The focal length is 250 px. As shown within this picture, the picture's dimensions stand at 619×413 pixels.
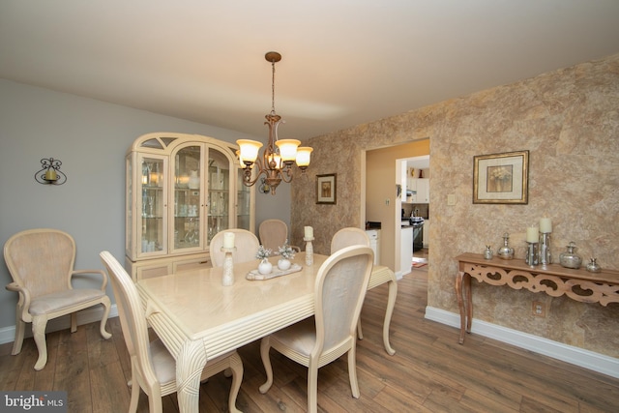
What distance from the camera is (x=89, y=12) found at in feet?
4.66

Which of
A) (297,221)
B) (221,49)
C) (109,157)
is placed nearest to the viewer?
(221,49)

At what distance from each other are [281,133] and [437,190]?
2.33 m

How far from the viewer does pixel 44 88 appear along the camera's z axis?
7.84ft

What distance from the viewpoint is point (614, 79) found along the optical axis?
6.07 ft

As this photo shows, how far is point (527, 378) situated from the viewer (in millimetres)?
1824

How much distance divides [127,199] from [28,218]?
0.78 m

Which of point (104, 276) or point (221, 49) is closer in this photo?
point (221, 49)

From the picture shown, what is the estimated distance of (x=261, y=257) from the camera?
6.07 feet

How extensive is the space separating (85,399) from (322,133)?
12.3 ft

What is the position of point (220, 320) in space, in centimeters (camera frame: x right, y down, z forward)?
(-41, 53, 114)

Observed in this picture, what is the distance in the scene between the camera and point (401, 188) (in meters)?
4.46

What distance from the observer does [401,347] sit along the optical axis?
222 centimetres

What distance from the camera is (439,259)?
2730 millimetres

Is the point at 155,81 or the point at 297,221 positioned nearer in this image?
the point at 155,81

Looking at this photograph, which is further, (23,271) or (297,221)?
(297,221)

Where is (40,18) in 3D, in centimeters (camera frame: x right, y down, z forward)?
(-160, -111, 148)

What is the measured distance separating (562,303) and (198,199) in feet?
12.0

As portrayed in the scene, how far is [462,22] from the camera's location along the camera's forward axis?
150 cm

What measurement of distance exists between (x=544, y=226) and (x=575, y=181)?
1.43ft

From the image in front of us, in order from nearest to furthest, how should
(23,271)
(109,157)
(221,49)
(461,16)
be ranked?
(461,16)
(221,49)
(23,271)
(109,157)

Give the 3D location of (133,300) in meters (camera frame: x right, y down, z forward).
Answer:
(-0.73, 0.39, 1.03)

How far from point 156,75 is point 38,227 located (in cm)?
189
